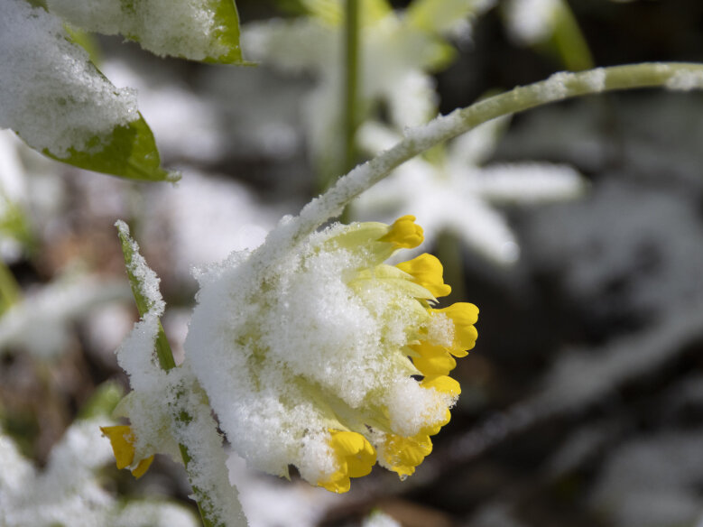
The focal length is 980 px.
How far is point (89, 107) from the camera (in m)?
0.145
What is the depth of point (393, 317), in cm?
14.3
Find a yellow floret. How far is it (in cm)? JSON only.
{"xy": [348, 459], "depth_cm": 14.1}
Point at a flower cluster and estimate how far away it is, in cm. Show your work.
Position in the image: (331, 354)
Edges: (120, 435), (475, 329)
Size in pixels = √((475 − 120)² + (435 − 329)²) = 370 px
True size ≈ 5.3 cm
Distance from the camera = focal length × true size / size in pixels = 980 × 5.3 / 370 = 14.0 cm
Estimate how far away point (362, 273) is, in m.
0.145
